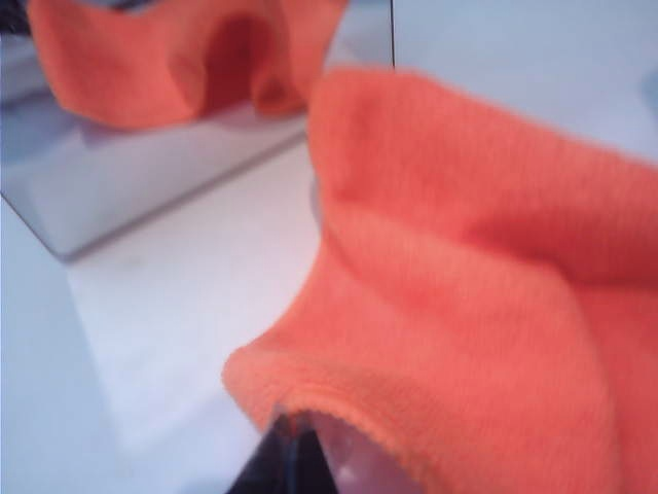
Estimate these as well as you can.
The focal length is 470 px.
the cloth at 483,289 z-depth ... 15.6 centimetres.
estimated depth of the point at 65,167 ... 24.8 centimetres.
larger camera distance the point at 11,211 or the point at 265,459 ... The point at 11,211.
depth order the point at 284,293 vs the point at 372,43 - farther ... The point at 372,43.
the point at 486,214 camera depth ... 16.4 centimetres.
depth to the point at 636,26 ... 29.0 centimetres.
the cloth at 483,289 distance from the point at 265,459 ... 9.9 centimetres.
